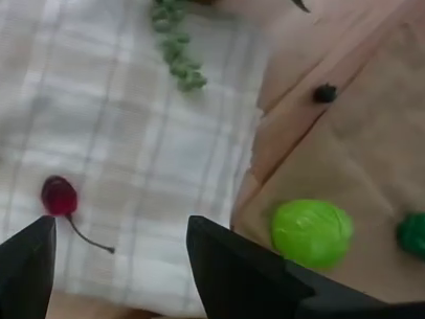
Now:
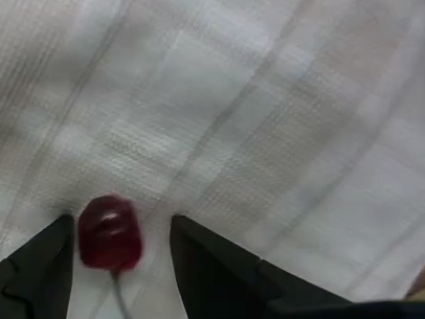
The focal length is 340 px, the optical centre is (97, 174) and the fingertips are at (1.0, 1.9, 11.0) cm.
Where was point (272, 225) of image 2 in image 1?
[141, 172]
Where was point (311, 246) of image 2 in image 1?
[164, 178]
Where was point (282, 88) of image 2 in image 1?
[116, 107]
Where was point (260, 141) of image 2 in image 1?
[117, 132]
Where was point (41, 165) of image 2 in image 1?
[19, 172]
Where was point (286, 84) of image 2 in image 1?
[117, 104]
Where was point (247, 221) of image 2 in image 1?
[129, 173]
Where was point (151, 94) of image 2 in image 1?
[61, 126]
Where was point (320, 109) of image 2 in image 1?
[136, 112]
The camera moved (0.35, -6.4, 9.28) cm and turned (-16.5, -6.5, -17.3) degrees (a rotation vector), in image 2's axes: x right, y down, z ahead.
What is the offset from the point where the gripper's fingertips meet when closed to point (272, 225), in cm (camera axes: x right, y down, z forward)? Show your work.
Same point in image 1: (141, 172)
Lens distortion: small
Corrected for the turn = (141, 172) rotated by (16.5, 6.5, 17.3) degrees = (197, 92)
Parallax in y = 92 - 225 = -133 px
Pixels from centre = 92 - 174 = -82 px
Depth = (focal length · move down - pixels from centre · move ahead) / parallax = (340 · (-6.4) - (-82) · 9.28) / (-133) = (-2176 - (-760.96)) / (-133) = -1415.04 / (-133) = 10.6 cm
Right of the camera = (x - centre x) · depth / focal length = (272 - 97) · 10.6 / 340 = 5.5 cm
Down from the camera = (y - centre y) · depth / focal length = (225 - 174) · 10.6 / 340 = 1.6 cm
Offset = (right, down, depth) - fingertips = (5.5, 1.6, 10.6) - (1.0, 1.9, 11.0) = (4.5, -0.3, -0.4) cm
Between the fingers? maybe
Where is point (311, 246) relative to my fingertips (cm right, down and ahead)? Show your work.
Same point in image 1: (164, 178)
Lens distortion: small
Corrected for the turn = (164, 178) rotated by (16.5, 6.5, 17.3) degrees = (218, 105)
Parallax in y = 105 - 246 = -141 px
Pixels from centre = 105 - 174 = -69 px
Depth = (focal length · move down - pixels from centre · move ahead) / parallax = (340 · (-6.4) - (-69) · 9.28) / (-141) = (-2176 - (-640.32)) / (-141) = -1535.68 / (-141) = 10.9 cm
Right of the camera = (x - centre x) · depth / focal length = (311 - 97) · 10.9 / 340 = 6.9 cm
Down from the camera = (y - centre y) · depth / focal length = (246 - 174) · 10.9 / 340 = 2.3 cm
Offset = (right, down, depth) - fingertips = (6.9, 2.3, 10.9) - (1.0, 1.9, 11.0) = (5.9, 0.4, -0.1) cm
Between the fingers? no
